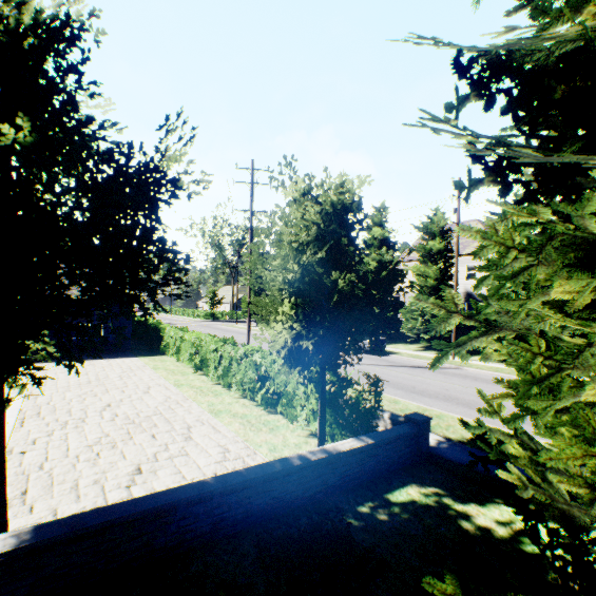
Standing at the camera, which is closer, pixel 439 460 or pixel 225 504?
pixel 225 504

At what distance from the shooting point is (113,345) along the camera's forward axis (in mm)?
4309

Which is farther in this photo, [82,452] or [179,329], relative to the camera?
[179,329]

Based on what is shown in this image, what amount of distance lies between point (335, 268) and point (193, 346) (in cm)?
1247

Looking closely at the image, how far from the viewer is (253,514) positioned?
202 inches

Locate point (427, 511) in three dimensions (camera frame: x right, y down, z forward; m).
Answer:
(2.21, 3.64, 5.71)

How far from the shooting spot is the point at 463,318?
298 centimetres

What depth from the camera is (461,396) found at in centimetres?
1346

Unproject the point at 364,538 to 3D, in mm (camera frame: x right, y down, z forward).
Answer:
(985, 3595, 4946)

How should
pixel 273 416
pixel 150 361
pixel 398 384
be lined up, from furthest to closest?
1. pixel 150 361
2. pixel 398 384
3. pixel 273 416

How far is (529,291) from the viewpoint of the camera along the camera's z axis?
234 centimetres

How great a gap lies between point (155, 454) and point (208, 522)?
10.9 ft

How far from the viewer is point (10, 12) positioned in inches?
150

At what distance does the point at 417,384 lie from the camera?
50.0 ft

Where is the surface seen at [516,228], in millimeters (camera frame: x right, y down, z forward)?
(1711, -542, 2737)

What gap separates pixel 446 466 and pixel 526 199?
648 cm

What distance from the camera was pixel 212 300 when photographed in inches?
2384

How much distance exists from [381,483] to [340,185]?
5.76 metres

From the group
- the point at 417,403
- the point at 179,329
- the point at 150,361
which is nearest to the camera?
the point at 417,403

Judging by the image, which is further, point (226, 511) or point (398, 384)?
point (398, 384)

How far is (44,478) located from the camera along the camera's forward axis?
20.3 feet

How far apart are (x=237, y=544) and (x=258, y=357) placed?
6402 mm

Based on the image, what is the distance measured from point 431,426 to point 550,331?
25.7 ft
